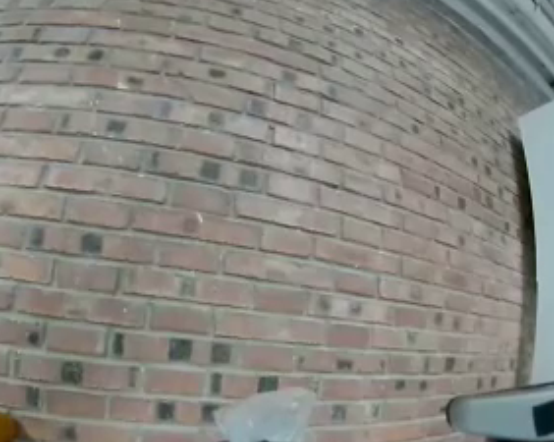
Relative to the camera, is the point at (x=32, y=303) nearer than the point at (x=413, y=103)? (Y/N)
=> Y
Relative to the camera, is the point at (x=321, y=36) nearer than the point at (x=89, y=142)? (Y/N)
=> N
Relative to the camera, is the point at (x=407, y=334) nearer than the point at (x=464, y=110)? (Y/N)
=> Y
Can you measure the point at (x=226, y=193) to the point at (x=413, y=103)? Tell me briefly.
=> Looks like 67.9 centimeters.
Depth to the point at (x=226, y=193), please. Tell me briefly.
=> 59.0 centimeters or so.
